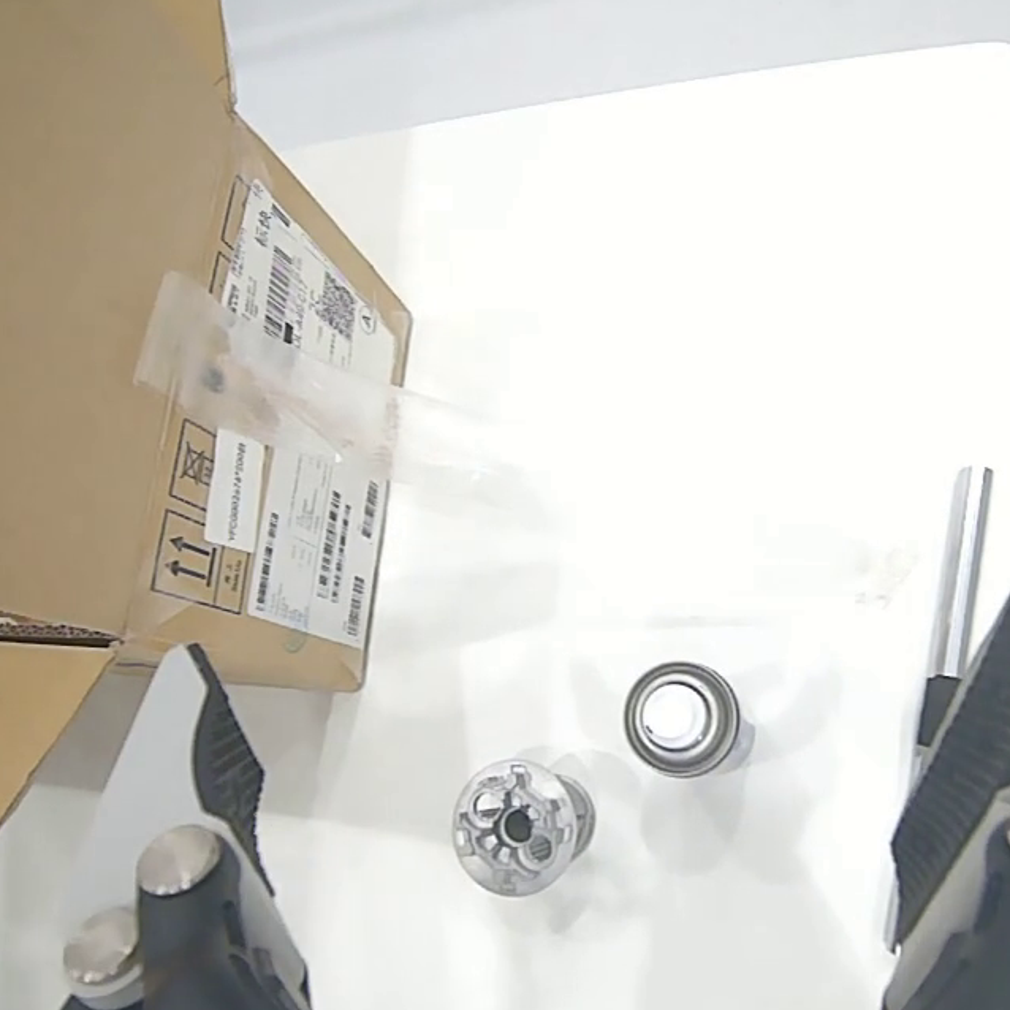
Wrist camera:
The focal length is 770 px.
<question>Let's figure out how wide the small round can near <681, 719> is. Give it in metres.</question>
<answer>Somewhere near 0.042 m.</answer>
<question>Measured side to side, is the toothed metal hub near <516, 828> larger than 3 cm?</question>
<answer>yes</answer>
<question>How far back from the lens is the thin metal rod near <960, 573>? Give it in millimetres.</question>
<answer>Roughly 360 mm from the viewpoint.</answer>
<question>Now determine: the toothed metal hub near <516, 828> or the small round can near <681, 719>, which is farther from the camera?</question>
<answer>I'd go with the toothed metal hub.</answer>
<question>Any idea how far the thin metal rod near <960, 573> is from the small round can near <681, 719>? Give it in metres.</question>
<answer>My estimate is 0.172 m.</answer>
